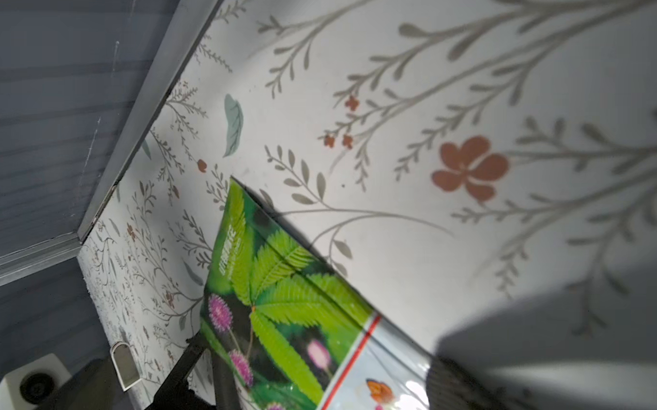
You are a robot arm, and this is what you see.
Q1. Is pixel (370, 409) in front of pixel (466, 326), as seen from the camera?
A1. no

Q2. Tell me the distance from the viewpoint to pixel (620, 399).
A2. ~0.076 meters

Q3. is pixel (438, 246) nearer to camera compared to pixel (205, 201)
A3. yes

